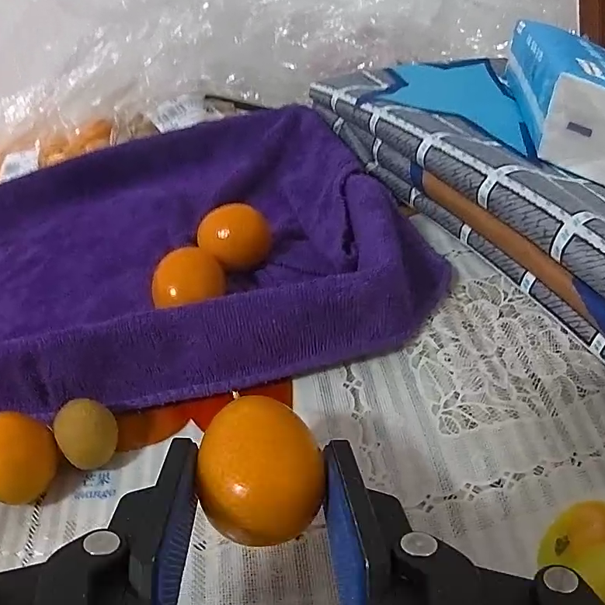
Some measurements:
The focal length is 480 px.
Question: How wide do my fingers need to spread to hold the small orange fruit at pixel column 261, row 467? No need to be exact. Tell me briefly.
Answer: Close to 30 millimeters.

Question: How much distance separates the camera from the tissue pack at pixel column 593, row 120? No need to be exact. Answer in a sentence.
Answer: The camera is 188 millimeters from the tissue pack at pixel column 593, row 120.

